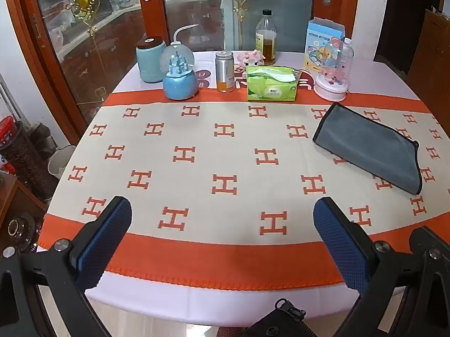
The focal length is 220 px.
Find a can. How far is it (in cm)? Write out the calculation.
Location: (224, 58)
Opposite edges: (224, 50), (226, 92)
Apparent size = sqrt((226 - 224)**2 + (92 - 50)**2) = 42 px
Actual size ~ 12.1 cm
Depth = focal length * actual size / apparent size = 220 * 12.1 / 42 = 63.4 cm
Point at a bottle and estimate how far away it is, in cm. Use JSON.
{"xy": [266, 31], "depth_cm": 68.0}
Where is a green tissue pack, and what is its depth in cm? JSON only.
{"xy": [268, 82], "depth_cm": 56.1}
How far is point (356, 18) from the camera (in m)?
0.71
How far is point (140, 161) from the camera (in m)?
0.47
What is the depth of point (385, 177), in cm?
38.1
